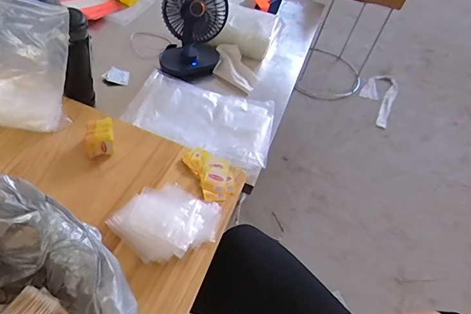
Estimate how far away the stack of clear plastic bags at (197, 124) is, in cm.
84.3
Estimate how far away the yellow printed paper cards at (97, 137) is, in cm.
70.9
